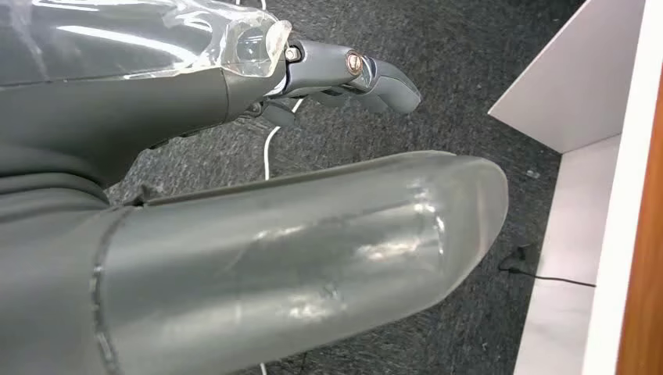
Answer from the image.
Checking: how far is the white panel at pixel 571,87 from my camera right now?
31.9 inches.
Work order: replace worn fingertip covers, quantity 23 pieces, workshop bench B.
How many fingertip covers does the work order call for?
23 pieces
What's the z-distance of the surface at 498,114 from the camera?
39.7 inches.
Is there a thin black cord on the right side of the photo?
Yes, there is.
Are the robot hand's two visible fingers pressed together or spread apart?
Spread apart
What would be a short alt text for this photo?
Grey robot fingers above a dark carpet
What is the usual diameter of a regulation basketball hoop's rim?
18 inches (about 46 cm)
